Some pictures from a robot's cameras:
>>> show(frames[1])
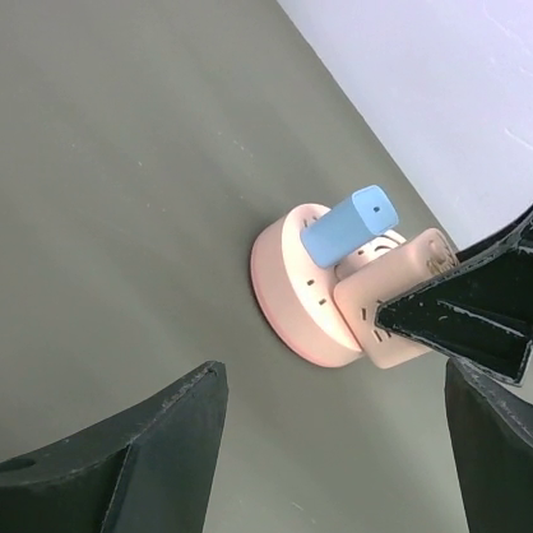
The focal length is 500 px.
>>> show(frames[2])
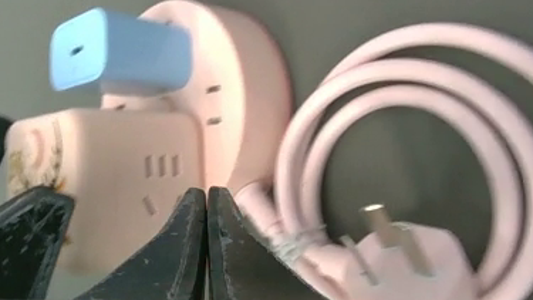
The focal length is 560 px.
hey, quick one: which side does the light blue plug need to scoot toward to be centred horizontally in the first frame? Left.
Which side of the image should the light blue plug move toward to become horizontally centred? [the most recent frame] Right.
